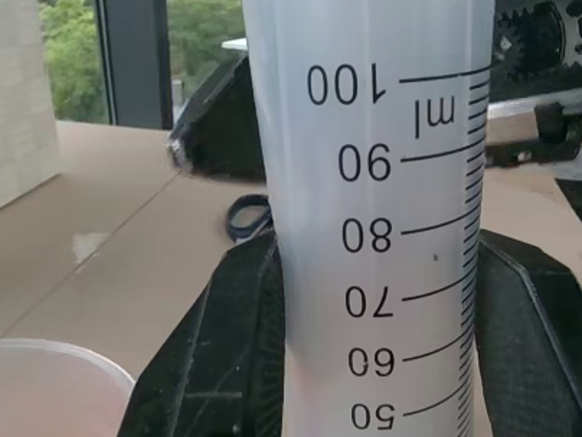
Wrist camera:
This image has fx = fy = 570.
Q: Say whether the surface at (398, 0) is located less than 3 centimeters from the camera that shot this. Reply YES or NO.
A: NO.
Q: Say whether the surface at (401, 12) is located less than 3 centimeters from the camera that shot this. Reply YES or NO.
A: NO.
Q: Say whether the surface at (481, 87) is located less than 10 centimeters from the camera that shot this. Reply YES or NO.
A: YES.
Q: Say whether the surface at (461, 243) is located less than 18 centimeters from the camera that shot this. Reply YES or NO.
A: YES.
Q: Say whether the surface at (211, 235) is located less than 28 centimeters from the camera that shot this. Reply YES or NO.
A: NO.
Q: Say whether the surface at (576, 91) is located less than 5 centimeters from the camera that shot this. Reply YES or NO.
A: NO.
